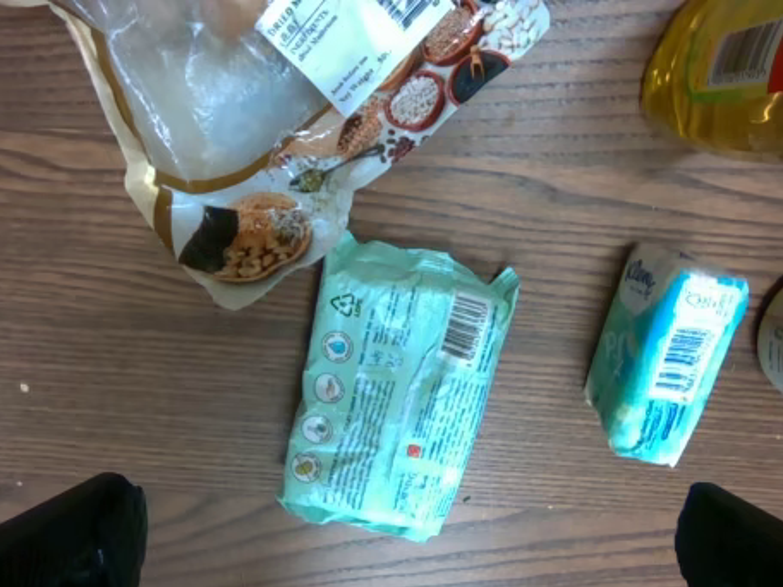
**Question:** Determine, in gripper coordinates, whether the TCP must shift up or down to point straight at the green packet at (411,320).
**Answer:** Go down.

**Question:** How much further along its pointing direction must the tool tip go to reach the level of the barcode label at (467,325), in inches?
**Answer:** That'd be 4.8 inches.

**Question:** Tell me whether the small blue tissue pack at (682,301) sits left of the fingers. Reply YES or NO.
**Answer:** NO

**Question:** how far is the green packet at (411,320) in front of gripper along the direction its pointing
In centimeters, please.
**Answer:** 12.3 centimeters along the approach axis.

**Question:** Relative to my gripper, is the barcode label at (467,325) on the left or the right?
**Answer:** Right, I think.

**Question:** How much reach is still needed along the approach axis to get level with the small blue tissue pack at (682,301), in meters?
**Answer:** Estimated 0.098 meters.

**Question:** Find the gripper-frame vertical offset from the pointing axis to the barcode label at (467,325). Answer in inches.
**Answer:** You'd move 1.2 inches down.

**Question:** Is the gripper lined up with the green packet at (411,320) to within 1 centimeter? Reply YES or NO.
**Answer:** NO

